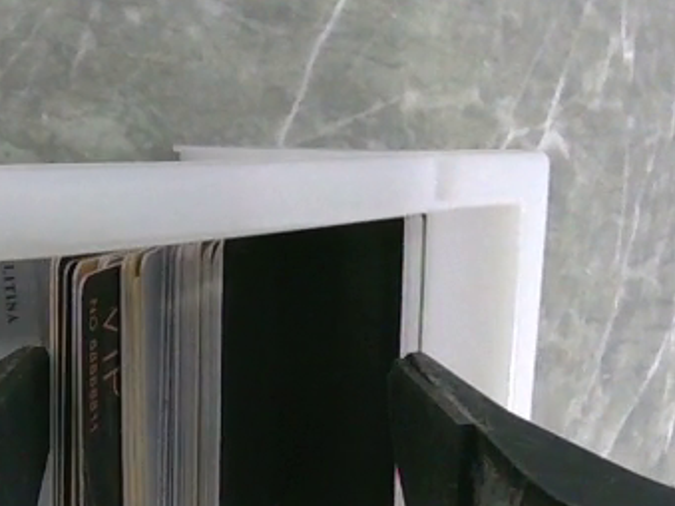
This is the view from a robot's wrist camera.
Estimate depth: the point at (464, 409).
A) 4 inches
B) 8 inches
A
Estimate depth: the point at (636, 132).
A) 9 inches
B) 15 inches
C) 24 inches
B
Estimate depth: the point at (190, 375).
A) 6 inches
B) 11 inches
A
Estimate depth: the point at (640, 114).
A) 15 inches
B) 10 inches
A
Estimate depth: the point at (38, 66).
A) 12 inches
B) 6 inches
B
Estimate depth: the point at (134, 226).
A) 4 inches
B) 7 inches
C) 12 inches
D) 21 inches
A
